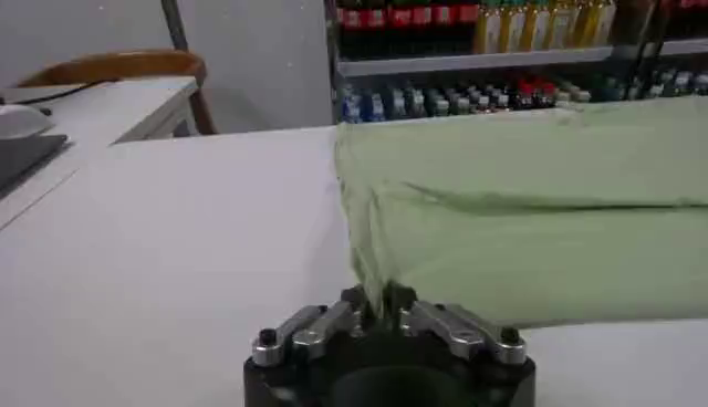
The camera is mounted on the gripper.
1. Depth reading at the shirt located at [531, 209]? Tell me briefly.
Approximately 283 millimeters.
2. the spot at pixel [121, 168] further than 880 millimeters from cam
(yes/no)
no
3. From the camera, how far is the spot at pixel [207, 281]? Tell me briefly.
The depth is 231 millimeters.
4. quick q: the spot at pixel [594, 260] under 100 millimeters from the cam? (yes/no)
no
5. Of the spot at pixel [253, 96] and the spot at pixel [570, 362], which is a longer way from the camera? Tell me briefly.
Probably the spot at pixel [253, 96].
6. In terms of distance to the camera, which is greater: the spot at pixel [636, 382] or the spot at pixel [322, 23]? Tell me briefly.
The spot at pixel [322, 23] is deeper.
